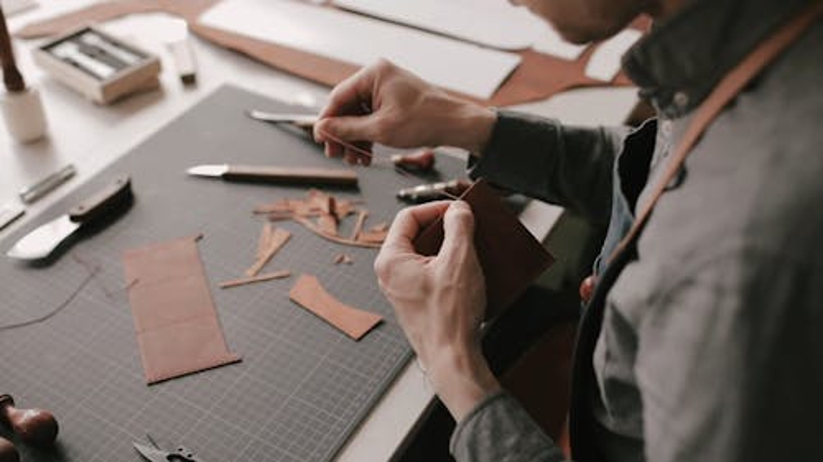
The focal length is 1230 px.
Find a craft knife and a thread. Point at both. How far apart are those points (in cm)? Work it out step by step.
Craft knife: pixel (277, 175), depth: about 119.8 cm
Thread: pixel (381, 161), depth: about 123.7 cm
Difference across the image: about 10.1 cm
Depth difference = 123.7 - 119.8 = 3.9 cm
Distance = sqrt(difference across the image^2 + depth difference^2) = sqrt(10.1^2 + 3.9^2) = 10.8 cm
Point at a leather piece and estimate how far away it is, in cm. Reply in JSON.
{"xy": [173, 311], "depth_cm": 106.8}
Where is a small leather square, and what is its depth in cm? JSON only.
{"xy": [496, 247], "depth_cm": 101.7}
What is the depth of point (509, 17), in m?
1.509
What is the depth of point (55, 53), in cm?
132.1
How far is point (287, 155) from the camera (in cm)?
124.1
